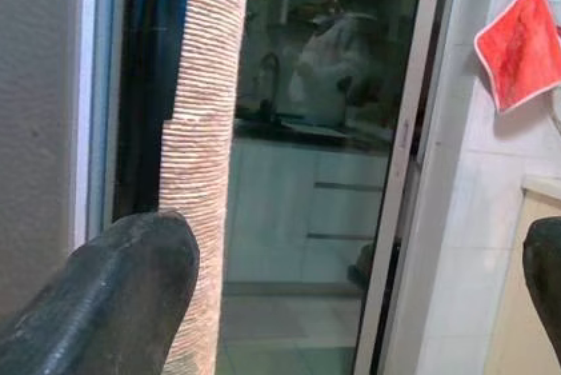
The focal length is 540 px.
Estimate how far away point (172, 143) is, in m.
0.15
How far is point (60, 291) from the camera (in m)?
0.07
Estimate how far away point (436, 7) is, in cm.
129.1
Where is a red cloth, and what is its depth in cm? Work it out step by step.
Location: (519, 48)
Edges: (483, 61), (558, 34)
Apparent size = √((558 - 483)² + (61 - 34)²) = 80 px
True size ≈ 17.0 cm
Distance from the camera = focal length × true size / apparent size = 540 × 17.0 / 80 = 114.8 cm
